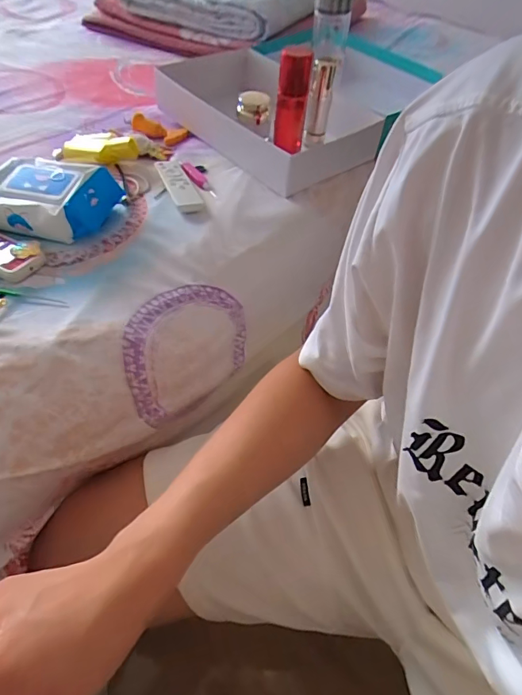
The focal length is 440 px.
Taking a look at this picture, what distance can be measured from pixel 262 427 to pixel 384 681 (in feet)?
2.24

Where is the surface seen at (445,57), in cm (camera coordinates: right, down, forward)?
(54.9, -86.4, 129.8)

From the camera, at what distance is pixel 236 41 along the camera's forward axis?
1043 mm

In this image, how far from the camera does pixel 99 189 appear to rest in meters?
0.57

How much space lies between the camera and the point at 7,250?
522 millimetres

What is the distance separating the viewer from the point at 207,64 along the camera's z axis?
2.875ft

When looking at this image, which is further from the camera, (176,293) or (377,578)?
(176,293)

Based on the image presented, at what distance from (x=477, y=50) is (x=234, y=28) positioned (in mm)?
837

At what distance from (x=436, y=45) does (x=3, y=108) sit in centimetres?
117.2

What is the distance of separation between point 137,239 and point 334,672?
0.88 m

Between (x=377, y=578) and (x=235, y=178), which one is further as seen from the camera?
(x=235, y=178)

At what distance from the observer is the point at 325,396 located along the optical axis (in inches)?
16.39

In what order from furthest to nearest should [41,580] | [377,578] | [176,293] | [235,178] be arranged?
[235,178] > [176,293] > [377,578] > [41,580]

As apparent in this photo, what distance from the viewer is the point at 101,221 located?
572 mm

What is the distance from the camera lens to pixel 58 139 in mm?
799

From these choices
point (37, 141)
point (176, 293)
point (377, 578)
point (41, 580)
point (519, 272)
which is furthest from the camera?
point (37, 141)

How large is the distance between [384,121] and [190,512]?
70.5cm

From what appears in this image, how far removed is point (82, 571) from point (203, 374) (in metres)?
0.30

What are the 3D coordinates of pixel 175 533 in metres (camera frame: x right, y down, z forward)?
(-0.059, 0.129, 0.303)

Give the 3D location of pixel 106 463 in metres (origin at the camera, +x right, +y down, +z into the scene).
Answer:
(-0.180, 0.135, 0.508)

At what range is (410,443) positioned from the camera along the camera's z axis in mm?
324

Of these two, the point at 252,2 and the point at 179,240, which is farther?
the point at 252,2

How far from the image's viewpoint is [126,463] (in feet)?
1.75
